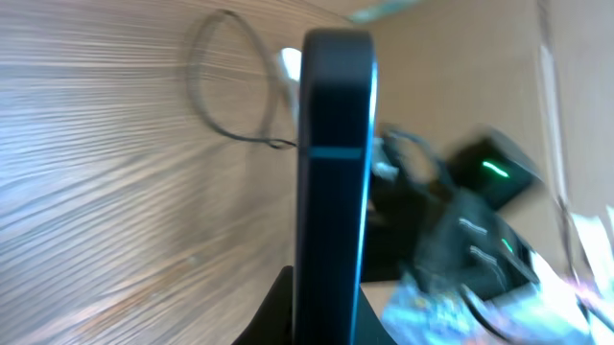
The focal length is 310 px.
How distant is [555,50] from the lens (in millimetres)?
734

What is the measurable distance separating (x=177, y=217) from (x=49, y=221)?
0.123 metres

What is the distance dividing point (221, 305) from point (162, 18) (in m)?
0.371

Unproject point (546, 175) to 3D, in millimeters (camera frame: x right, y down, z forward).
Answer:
(615, 7, 797)

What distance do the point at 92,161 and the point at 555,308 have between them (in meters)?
0.473

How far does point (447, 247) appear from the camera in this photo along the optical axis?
0.716 feet

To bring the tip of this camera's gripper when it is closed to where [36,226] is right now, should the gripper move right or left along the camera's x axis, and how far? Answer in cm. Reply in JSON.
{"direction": "left", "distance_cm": 22.6}

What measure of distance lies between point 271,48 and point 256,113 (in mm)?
143

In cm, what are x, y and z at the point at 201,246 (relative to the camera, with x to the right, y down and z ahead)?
(-13.3, 9.2, 39.1)

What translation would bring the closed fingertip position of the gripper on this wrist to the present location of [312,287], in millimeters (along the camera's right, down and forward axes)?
(2, -13, -39)

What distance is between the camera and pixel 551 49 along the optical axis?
29.09 inches

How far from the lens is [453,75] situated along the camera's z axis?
33.50 inches

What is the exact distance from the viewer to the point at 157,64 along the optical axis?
1.217ft

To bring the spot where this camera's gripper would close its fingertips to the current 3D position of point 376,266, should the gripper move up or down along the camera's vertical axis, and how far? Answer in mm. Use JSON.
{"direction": "down", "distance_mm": 47}

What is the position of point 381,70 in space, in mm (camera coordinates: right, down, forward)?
(222, -311, 942)

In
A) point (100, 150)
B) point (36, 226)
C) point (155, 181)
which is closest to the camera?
point (36, 226)

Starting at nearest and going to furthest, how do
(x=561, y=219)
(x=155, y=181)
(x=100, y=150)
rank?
(x=100, y=150)
(x=155, y=181)
(x=561, y=219)

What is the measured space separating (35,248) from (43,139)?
93 mm

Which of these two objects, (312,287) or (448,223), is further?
(448,223)

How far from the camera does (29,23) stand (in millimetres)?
272

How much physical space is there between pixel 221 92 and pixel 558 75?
31.25 inches

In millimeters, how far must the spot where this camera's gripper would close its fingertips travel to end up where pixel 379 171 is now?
177

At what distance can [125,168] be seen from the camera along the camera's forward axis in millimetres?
325

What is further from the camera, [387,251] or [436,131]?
[436,131]

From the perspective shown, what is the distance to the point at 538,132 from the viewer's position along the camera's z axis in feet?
2.577

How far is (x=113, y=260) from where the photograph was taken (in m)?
0.304

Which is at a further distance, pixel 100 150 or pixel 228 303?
pixel 228 303
